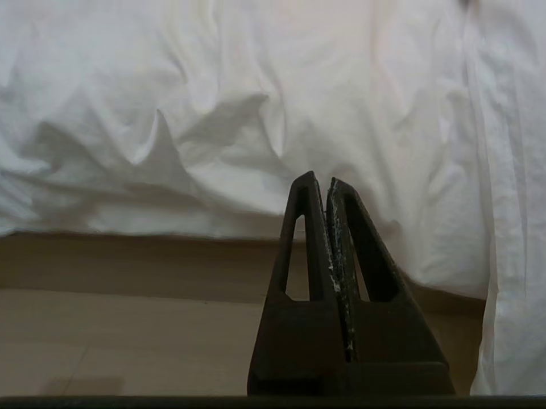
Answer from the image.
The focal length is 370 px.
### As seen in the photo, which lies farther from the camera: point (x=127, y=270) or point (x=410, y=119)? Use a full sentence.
Of the pair point (x=127, y=270) and point (x=410, y=119), the one farther out is point (x=127, y=270).

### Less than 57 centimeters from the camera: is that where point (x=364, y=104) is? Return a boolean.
True

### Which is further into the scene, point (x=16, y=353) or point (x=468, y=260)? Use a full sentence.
From the camera's viewpoint, the farther of point (x=16, y=353) and point (x=468, y=260) is point (x=16, y=353).

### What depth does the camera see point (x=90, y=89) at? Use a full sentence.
By my estimate, point (x=90, y=89) is 45.8 centimeters from the camera.

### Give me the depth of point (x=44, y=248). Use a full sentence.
The range from the camera to point (x=44, y=248) is 83.7 centimeters.

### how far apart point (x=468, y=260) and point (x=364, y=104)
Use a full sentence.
The distance from point (x=468, y=260) to point (x=364, y=104) is 23.3 centimeters.

